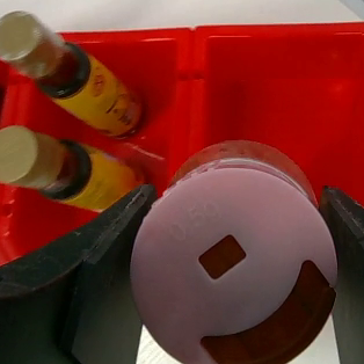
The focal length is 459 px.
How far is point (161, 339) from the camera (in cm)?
9.9
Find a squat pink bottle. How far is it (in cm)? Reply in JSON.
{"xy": [231, 274], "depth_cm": 9.8}
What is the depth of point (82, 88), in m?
0.276
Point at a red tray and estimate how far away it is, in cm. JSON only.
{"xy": [288, 88], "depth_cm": 35.2}
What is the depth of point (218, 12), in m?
0.385
